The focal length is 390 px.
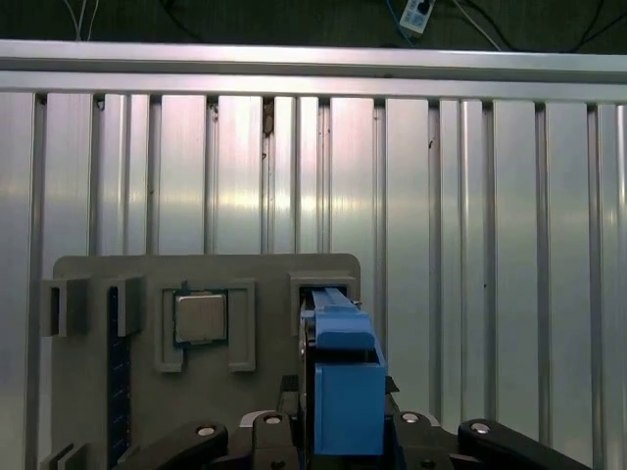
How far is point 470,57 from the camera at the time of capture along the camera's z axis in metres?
0.282

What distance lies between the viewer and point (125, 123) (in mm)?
274

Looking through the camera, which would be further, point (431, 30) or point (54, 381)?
point (431, 30)

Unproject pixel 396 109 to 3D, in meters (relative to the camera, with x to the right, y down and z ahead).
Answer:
(0.061, -0.094, 0.281)

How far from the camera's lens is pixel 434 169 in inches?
11.23

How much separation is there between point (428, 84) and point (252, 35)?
1000 mm

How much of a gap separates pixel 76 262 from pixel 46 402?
99 mm

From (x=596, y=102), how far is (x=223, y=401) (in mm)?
344

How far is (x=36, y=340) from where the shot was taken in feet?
0.873

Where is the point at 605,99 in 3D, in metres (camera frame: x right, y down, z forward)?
(0.218, -0.104, 0.285)

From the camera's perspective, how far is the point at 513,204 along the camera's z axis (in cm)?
28.1

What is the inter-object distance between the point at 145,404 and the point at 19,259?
13.3 centimetres

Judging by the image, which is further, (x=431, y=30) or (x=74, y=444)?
(x=431, y=30)

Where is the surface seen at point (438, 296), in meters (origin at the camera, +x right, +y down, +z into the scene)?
(0.092, 0.041, 0.280)

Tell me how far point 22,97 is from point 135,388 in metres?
0.218

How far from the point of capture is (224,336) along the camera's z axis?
10.11 inches

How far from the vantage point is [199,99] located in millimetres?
275

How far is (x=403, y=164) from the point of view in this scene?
28.0 cm

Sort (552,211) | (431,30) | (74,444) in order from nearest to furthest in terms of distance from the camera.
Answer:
(74,444) → (552,211) → (431,30)

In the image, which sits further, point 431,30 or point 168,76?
point 431,30

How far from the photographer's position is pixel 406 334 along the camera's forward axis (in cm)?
27.5

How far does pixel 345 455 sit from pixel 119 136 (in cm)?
25.6

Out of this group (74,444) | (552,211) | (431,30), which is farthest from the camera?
(431,30)
